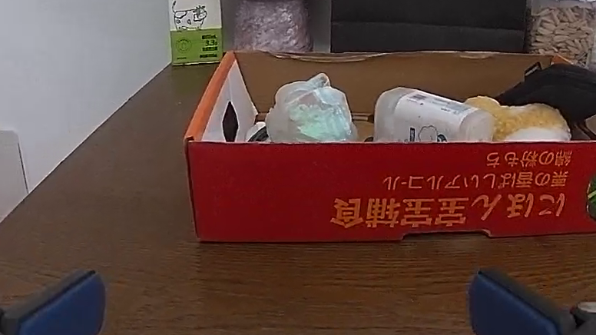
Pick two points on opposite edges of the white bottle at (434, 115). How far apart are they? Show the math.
Physical size ≈ 8.9 cm
Endpoints: (374, 114), (492, 117)
Size in pixels = √((492 - 374)² + (117 - 114)²) = 118 px
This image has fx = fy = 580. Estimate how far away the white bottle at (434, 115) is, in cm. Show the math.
Distance from the camera = focal length × physical size / size in pixels = 580 × 8.9 / 118 = 43.7 cm
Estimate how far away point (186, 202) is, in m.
0.421
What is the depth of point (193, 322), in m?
0.293
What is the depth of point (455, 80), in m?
0.549
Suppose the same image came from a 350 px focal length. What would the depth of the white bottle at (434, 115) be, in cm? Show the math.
Distance from the camera = focal length × physical size / size in pixels = 350 × 8.9 / 118 = 26.4 cm
